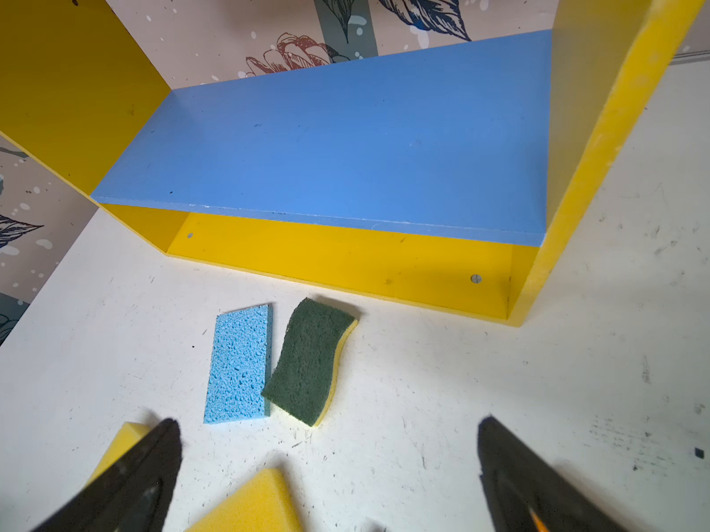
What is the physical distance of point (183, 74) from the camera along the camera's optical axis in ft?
1.985

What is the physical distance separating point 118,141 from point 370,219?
1.281 feet

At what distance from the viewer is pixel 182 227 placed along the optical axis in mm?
484

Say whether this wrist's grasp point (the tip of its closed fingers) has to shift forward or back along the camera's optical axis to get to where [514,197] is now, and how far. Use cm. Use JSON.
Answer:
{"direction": "forward", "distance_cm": 10.7}

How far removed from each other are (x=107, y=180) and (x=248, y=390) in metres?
0.313

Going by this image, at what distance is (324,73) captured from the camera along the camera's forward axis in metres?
0.337

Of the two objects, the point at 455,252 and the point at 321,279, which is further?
the point at 321,279

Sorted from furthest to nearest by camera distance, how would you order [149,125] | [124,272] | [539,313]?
1. [124,272]
2. [149,125]
3. [539,313]

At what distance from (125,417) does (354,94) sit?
0.451m

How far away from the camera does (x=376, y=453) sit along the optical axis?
27.8 centimetres

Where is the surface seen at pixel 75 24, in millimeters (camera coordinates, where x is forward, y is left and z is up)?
(319, 329, 265)

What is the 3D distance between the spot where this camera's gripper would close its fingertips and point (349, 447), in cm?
22.0

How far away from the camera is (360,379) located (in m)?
0.312

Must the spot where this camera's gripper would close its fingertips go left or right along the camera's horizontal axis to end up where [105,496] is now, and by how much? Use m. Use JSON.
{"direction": "left", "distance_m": 0.046}

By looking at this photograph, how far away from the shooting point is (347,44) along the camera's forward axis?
0.502 metres

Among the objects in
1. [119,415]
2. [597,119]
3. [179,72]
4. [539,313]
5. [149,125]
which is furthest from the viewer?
[179,72]

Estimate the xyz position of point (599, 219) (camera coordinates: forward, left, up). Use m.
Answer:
(0.333, -0.250, 0.045)

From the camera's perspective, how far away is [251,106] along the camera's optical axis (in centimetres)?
34.7

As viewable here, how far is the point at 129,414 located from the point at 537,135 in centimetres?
50.7

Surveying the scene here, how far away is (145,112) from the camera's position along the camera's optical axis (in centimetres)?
40.7

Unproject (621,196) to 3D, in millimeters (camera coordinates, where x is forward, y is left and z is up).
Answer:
(340, -277, 69)

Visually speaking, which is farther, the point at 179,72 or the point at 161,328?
the point at 179,72

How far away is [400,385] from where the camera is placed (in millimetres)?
301

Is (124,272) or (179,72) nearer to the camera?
(124,272)

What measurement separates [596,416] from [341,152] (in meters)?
0.291

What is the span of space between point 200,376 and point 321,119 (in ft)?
1.034

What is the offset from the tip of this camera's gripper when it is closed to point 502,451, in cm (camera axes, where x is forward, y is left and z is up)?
(-0.9, -4.8, 0.3)
